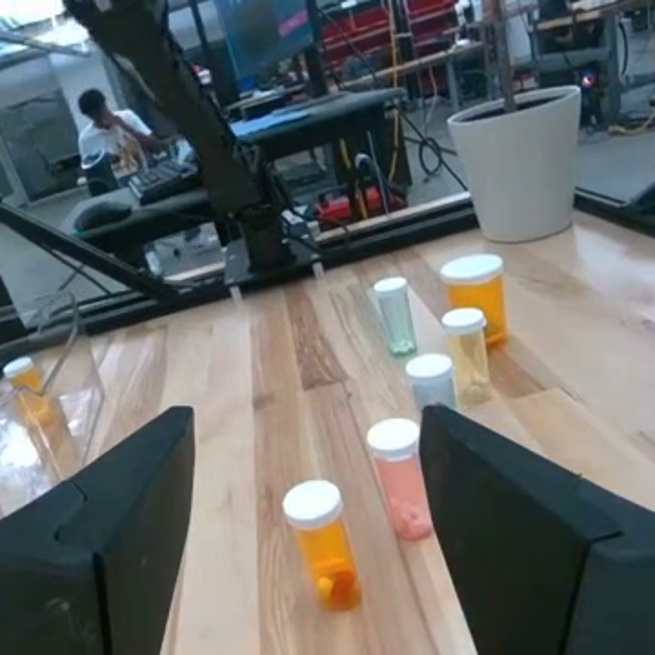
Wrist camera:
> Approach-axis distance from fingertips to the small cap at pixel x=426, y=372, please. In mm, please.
252 millimeters
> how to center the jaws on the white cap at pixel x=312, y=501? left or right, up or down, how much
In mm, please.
Right: 21 millimeters and down: 126 millimeters
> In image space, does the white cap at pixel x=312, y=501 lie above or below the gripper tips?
Below
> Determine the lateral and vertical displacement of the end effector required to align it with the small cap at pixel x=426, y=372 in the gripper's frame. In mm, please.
Right: 105 millimeters and down: 103 millimeters
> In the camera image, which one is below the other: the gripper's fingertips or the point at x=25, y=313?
The gripper's fingertips
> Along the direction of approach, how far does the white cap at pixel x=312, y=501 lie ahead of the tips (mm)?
147 millimeters
